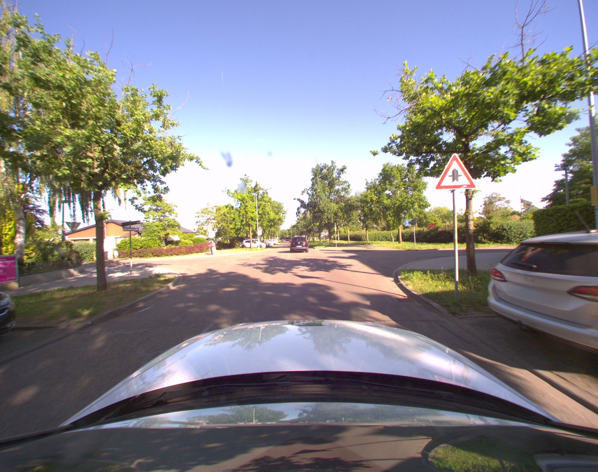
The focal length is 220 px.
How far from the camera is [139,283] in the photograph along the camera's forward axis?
8.41 m

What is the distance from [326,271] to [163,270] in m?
9.88

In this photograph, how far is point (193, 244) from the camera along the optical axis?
3319cm

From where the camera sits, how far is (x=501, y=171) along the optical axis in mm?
6665

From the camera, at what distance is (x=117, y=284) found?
27.8 feet

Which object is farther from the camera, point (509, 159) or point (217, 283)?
point (217, 283)

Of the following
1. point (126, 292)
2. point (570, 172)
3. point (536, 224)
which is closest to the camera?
point (126, 292)

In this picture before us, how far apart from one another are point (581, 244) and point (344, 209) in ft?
94.9

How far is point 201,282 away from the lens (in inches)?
340

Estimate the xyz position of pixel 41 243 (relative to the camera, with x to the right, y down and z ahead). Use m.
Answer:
(-17.00, 0.55, 14.55)

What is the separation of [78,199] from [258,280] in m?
10.2

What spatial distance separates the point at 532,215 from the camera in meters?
10.2

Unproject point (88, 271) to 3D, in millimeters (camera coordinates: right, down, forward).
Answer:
(-12193, 2088, 12720)

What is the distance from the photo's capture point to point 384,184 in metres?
26.0

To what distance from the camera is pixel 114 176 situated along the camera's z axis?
24.2 feet

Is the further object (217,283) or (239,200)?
(239,200)

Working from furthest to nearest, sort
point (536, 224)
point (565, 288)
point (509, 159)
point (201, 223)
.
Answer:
point (201, 223) > point (536, 224) > point (509, 159) > point (565, 288)

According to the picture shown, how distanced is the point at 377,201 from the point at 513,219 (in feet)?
42.3

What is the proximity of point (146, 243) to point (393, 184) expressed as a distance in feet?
98.0

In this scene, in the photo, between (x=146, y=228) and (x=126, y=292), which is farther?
(x=146, y=228)

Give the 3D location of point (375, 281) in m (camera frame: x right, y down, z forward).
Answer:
(2.32, 1.48, 7.19)

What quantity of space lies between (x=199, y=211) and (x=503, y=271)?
4893cm

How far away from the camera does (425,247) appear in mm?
20756
